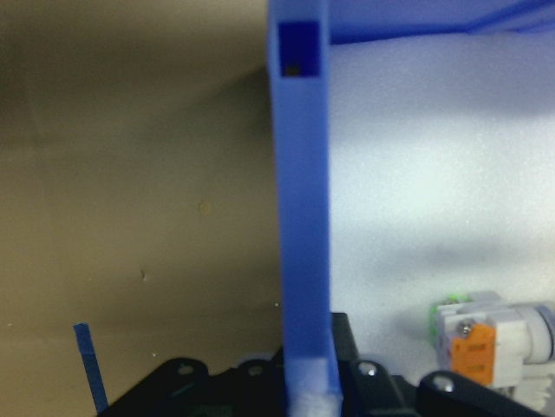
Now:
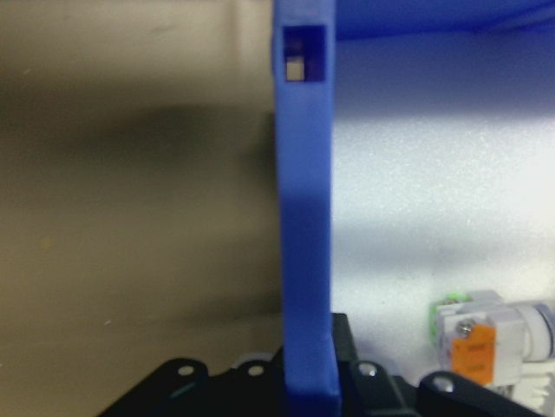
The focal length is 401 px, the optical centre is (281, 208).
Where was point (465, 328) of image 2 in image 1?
moved
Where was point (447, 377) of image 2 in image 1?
on the gripper
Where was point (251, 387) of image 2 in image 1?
on the gripper
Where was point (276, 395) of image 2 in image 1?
on the gripper
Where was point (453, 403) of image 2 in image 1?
on the gripper
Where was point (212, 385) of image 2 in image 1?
on the gripper
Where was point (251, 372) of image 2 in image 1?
on the gripper
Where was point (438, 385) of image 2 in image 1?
on the gripper
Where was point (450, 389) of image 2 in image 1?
on the gripper
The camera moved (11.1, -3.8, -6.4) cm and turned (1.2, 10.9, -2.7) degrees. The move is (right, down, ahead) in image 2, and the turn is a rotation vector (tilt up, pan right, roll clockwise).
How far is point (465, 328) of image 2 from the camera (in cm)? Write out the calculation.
Same point in image 1: it moved, so can't triangulate
Depth by eye ~ 20.6 cm
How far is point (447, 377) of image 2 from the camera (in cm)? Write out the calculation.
Same point in image 1: it moves with the camera, so can't triangulate
Depth by eye ~ 10.6 cm
